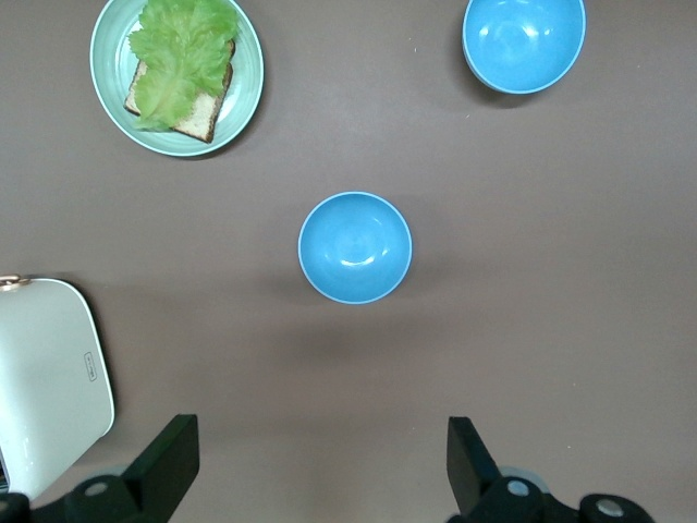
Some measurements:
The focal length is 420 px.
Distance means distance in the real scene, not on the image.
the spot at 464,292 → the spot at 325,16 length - 0.38 metres.
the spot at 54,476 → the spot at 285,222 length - 0.39 metres.
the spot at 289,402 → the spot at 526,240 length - 0.39 metres.
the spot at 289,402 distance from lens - 0.59 metres.
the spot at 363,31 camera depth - 0.50 metres.
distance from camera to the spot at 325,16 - 0.50 metres.
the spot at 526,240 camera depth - 0.55 metres.
